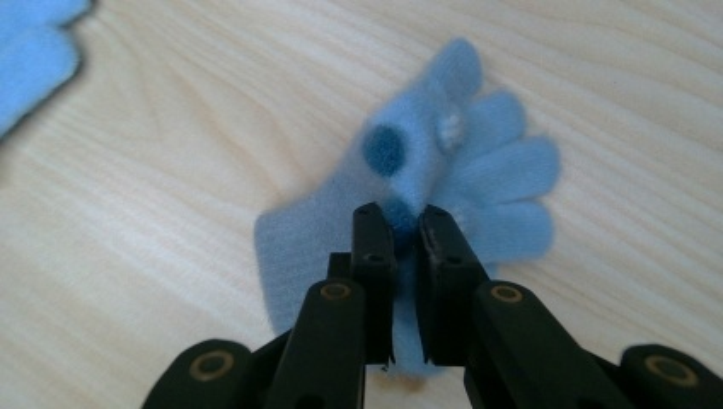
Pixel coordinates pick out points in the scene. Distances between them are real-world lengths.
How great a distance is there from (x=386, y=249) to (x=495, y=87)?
0.092 m

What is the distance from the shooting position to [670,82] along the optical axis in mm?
131

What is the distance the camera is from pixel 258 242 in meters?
0.136

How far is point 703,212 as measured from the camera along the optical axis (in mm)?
130

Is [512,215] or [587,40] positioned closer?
[512,215]

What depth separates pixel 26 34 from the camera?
0.456ft

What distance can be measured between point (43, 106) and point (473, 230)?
6.73 inches

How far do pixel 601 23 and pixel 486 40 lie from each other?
0.041 m

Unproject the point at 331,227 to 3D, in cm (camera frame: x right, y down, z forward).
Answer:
(-0.8, 0.6, 10.0)

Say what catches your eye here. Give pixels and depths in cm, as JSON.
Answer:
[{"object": "pale blue glove", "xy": [444, 181], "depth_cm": 9.5}]

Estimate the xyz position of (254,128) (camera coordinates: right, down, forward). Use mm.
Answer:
(-41, -29, 142)

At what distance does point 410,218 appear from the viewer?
9.0cm

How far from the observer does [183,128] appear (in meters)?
0.144

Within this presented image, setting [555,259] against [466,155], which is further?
[555,259]

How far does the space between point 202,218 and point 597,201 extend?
5.78 inches

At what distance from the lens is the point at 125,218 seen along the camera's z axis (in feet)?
0.474

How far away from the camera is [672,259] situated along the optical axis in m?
0.131
